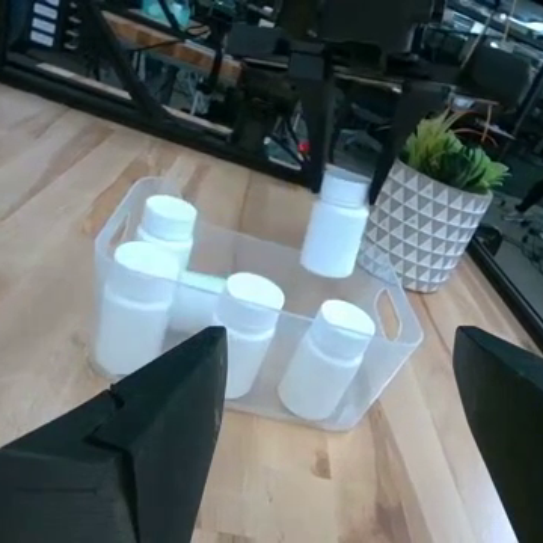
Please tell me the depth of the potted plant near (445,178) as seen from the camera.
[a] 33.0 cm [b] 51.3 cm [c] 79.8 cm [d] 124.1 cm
[b]
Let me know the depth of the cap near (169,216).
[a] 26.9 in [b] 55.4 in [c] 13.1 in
[c]
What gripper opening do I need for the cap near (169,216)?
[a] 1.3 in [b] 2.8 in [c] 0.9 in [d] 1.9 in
[a]
